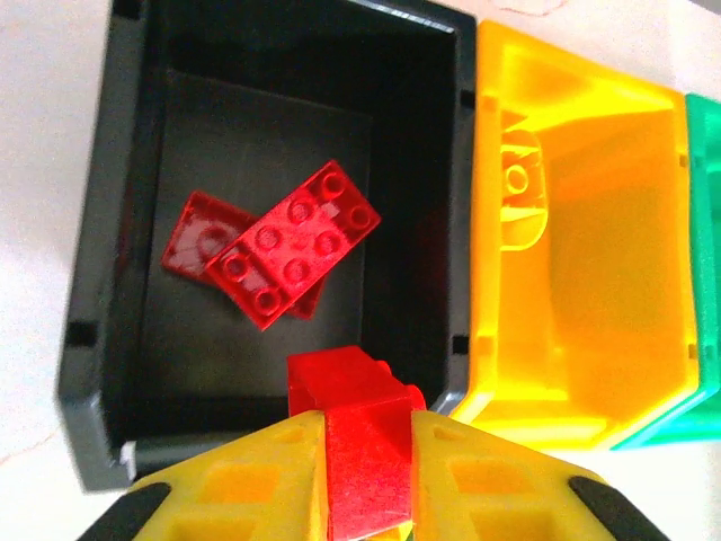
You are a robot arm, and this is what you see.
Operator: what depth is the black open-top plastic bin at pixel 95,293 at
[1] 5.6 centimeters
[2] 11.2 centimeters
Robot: [2] 11.2 centimeters
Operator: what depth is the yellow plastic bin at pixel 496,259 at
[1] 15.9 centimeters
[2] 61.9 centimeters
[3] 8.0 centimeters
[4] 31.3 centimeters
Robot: [1] 15.9 centimeters
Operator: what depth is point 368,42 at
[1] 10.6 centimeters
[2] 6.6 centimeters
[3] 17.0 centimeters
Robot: [3] 17.0 centimeters
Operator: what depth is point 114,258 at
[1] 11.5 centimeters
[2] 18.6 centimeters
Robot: [1] 11.5 centimeters
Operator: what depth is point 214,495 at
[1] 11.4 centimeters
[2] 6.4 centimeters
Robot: [2] 6.4 centimeters
